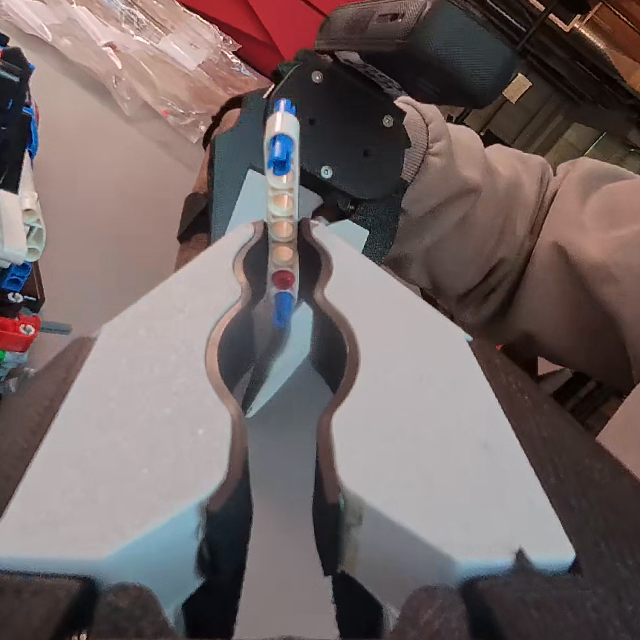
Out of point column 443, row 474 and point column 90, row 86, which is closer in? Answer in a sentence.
Pretty sure it's point column 443, row 474.
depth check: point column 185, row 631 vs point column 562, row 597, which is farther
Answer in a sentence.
Point column 185, row 631 is farther.
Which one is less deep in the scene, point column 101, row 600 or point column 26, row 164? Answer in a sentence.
Point column 101, row 600 is closest.
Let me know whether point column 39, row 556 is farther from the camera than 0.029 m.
yes
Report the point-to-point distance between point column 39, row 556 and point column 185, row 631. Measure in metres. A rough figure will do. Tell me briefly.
About 0.13 m apart.
